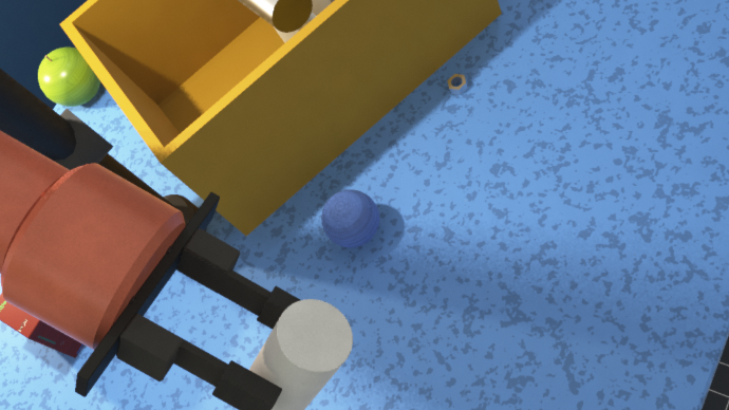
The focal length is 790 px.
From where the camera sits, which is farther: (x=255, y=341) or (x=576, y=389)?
(x=255, y=341)

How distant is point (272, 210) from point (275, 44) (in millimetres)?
234

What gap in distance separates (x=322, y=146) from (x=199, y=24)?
0.820 ft

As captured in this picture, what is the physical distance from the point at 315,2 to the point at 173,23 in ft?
0.609

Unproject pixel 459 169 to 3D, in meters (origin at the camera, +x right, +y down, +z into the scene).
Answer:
(0.098, -0.037, 0.824)

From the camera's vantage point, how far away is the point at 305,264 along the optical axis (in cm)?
83.9

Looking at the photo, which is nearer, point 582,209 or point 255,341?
point 582,209

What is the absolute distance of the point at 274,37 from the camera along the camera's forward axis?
39.29 inches

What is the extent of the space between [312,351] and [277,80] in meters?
0.434

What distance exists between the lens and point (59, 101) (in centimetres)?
103.5

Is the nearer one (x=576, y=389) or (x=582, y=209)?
(x=576, y=389)

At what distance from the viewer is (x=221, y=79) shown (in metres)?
0.998

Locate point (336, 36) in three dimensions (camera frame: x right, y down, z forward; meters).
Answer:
(-0.027, -0.162, 0.769)

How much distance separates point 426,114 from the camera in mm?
869

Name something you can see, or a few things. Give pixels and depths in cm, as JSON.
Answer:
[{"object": "ball", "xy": [350, 218], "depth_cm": 77.9}, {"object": "nut", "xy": [458, 79], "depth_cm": 86.9}, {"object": "cylinder", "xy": [302, 356], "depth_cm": 37.0}]

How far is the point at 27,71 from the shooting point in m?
1.361

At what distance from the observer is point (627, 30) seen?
2.715 ft

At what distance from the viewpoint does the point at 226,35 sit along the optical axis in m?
1.010
